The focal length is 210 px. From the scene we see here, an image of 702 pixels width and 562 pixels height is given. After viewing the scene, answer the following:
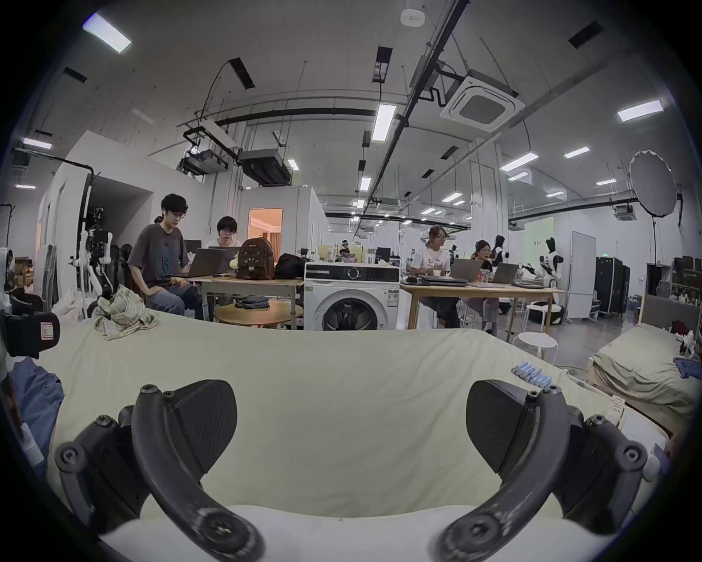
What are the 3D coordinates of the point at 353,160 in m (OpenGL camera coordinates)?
(0.102, 4.353, -6.729)

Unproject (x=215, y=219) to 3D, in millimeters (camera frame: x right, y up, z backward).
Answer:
(-3916, 1784, -5012)

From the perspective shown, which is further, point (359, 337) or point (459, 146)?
point (459, 146)

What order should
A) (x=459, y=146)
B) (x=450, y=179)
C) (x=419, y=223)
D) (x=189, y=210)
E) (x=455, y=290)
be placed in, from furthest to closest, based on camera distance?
(x=419, y=223), (x=450, y=179), (x=459, y=146), (x=189, y=210), (x=455, y=290)

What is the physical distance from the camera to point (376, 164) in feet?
22.408

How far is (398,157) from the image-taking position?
672.5 centimetres

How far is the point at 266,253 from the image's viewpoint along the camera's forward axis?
1.214 m

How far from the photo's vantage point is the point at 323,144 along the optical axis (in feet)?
19.439

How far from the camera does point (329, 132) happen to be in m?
5.410

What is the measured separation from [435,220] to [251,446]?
876.8cm

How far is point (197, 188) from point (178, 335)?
19.671 feet

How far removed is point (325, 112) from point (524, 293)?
13.311ft

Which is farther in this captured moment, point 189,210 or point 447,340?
point 189,210

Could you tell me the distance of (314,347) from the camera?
69.1 cm

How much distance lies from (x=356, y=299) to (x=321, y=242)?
674.7 centimetres

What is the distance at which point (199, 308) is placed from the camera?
4.717ft

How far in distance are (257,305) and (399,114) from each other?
3966mm

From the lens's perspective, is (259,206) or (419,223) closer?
(259,206)

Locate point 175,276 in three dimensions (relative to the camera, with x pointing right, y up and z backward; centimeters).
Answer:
(-122.4, 3.1, -111.3)

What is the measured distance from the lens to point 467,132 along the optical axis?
15.313ft

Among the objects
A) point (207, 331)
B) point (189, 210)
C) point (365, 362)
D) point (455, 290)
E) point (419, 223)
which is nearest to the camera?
point (365, 362)

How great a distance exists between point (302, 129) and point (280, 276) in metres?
6.054

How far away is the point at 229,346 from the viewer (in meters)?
0.610
